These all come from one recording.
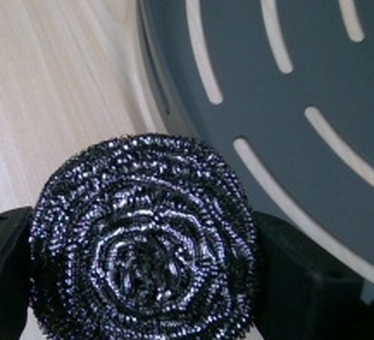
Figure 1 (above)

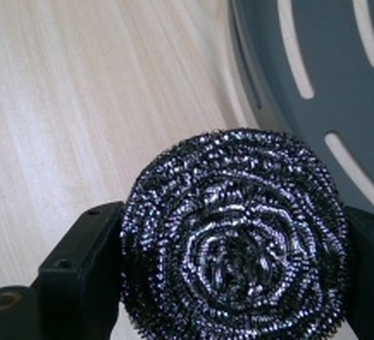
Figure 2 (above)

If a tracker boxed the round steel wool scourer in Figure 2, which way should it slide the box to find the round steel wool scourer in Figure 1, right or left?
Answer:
Left.
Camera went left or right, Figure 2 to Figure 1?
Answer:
Right.
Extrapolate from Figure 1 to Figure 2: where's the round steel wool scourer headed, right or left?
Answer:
Right.
